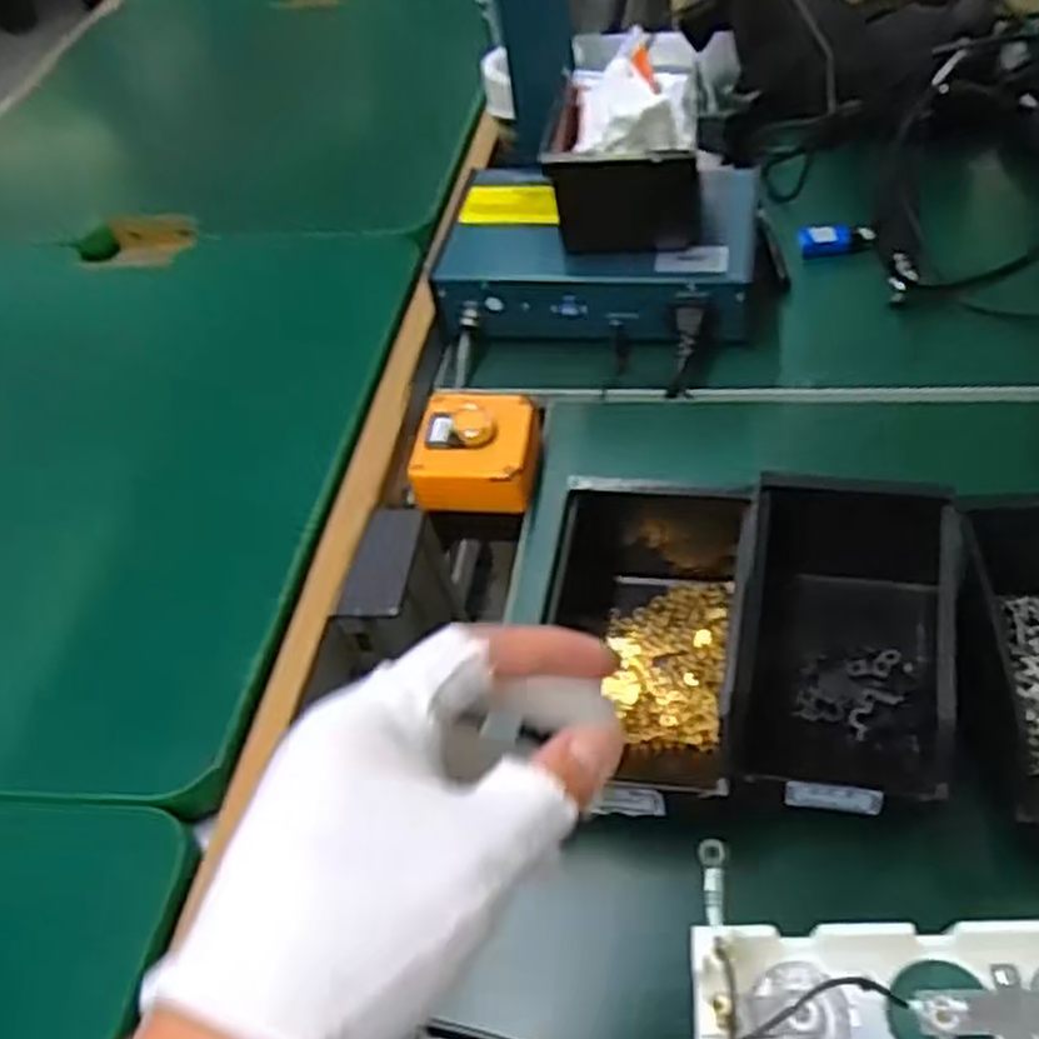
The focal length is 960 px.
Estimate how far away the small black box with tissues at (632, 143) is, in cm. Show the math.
Opposite edges: (635, 31), (635, 253)
Actual size ≈ 16.0 cm
Size in the image = 253 − 31 = 222 px
Depth = focal length × actual size ÷ size in the image = 960 × 16.0 ÷ 222 = 69.2 cm
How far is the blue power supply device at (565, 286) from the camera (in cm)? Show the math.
Opposite edges: (437, 262), (760, 262)
Actual size ≈ 24.8 cm
Size in the image = 760 − 437 = 323 px
Depth = focal length × actual size ÷ size in the image = 960 × 24.8 ÷ 323 = 73.7 cm
